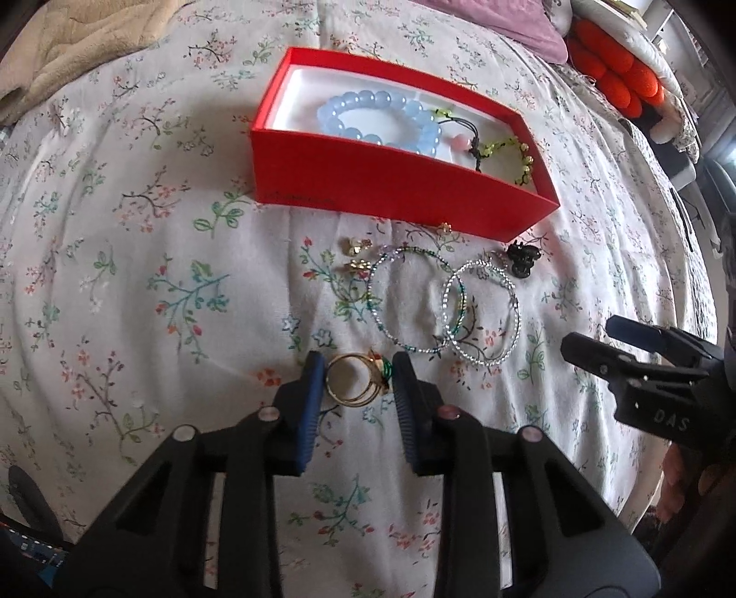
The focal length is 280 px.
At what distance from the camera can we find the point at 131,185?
0.137 metres

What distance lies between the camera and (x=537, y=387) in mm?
156

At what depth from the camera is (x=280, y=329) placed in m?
0.134

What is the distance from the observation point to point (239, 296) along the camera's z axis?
0.436ft

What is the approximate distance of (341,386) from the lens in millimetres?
130

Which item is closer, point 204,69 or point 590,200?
point 204,69

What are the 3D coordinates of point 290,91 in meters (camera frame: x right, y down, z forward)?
(-0.040, -0.120, 0.137)

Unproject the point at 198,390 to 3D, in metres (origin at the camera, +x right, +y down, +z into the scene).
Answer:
(-0.076, 0.048, 0.115)

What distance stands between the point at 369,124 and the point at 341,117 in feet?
0.054

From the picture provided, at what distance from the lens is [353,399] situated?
0.421 feet

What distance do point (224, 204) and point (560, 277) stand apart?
249 millimetres

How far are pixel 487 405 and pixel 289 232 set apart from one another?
0.500ft

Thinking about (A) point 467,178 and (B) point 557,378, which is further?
(B) point 557,378

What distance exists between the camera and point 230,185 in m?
0.150

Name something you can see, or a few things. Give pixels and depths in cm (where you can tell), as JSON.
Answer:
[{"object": "bedsheet", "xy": [137, 285], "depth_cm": 12.1}, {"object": "red box", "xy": [368, 183], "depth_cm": 14.0}, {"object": "green corded bracelet", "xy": [506, 152]}, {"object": "black clip", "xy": [520, 259], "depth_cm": 17.4}, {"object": "gold ring", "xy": [351, 384]}, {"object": "blue bead bracelet", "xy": [377, 115]}]

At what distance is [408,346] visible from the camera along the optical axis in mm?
144

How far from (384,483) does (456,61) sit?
0.408m
